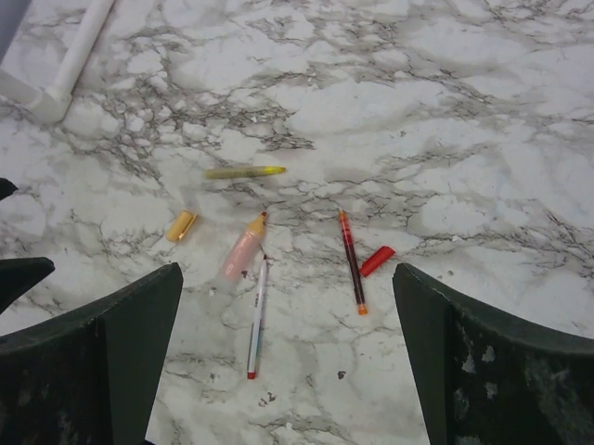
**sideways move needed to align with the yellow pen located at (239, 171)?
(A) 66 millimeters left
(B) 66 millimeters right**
(A) 66 millimeters left

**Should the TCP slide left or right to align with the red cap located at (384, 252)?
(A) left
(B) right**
(B) right

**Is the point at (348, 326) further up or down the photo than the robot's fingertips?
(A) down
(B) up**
(A) down

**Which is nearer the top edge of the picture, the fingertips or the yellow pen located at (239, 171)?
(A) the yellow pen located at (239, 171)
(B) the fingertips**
(A) the yellow pen located at (239, 171)

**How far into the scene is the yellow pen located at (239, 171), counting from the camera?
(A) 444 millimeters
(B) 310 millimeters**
(A) 444 millimeters

